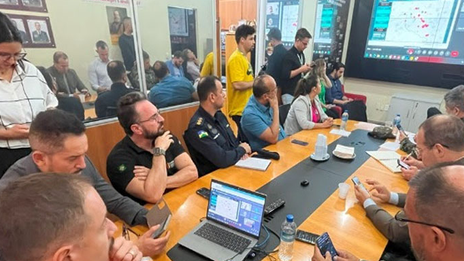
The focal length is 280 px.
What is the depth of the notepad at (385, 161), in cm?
260.3
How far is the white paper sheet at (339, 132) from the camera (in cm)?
327.9
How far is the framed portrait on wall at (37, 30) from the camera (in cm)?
243.2
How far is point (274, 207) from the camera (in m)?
1.724
